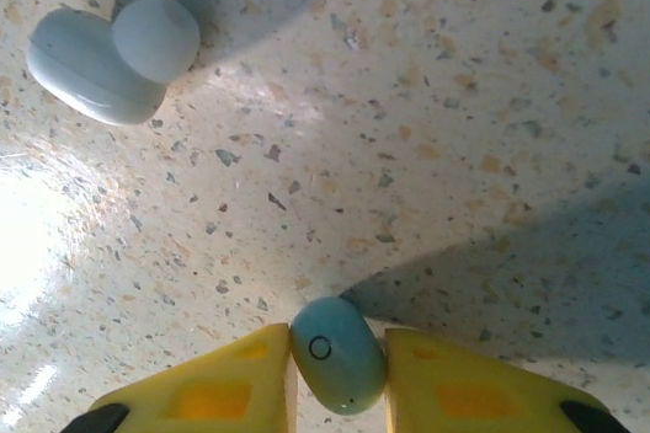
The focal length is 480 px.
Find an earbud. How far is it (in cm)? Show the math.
Location: (112, 70)
Opposite edges: (33, 75), (196, 53)
Size in the image = √((196 - 33)² + (75 - 53)²) = 164 px
Real size ≈ 2.5 cm
Depth = focal length · real size / size in the image = 480 · 2.5 / 164 = 7.3 cm
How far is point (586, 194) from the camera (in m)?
0.07
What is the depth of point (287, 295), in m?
0.10
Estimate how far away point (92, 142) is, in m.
0.10
